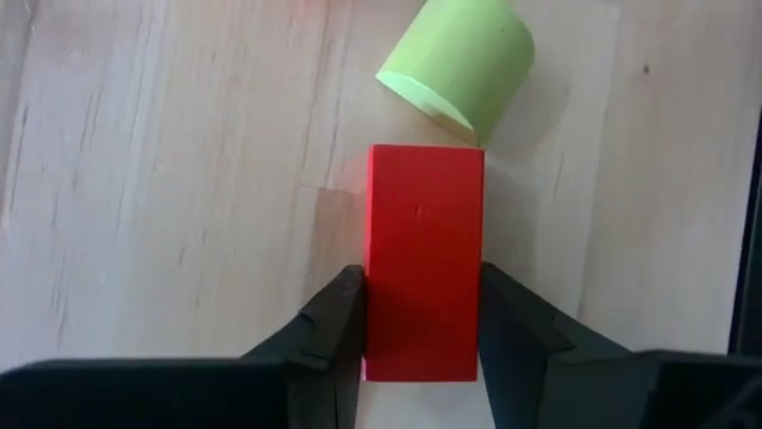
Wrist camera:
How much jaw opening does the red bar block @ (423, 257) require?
3 centimetres
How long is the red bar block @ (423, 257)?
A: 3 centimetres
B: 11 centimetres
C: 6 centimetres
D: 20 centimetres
C
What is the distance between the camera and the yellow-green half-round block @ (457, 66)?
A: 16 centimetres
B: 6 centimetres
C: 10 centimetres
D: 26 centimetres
C
